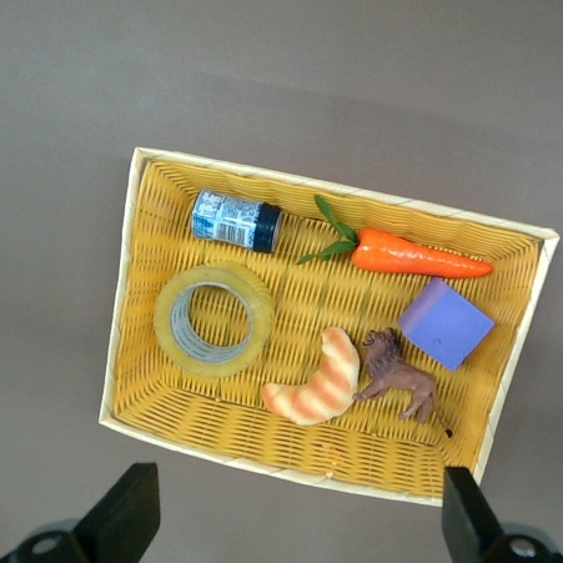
Estimate the tape at (194, 355)'s real width, not how big it looks in the image.
The span of the tape at (194, 355) from edge to edge is 11.3 cm.
What would you say the width of the purple block at (441, 321) is?
Width-wise, the purple block at (441, 321) comes in at 7.4 cm.
Tell me how wide the yellow basket at (366, 452) is.
The breadth of the yellow basket at (366, 452) is about 38.0 cm.
Need to know the nearer one: the purple block at (441, 321) or the yellow basket at (366, 452).
The nearer to the camera, of the purple block at (441, 321) and the yellow basket at (366, 452), is the purple block.
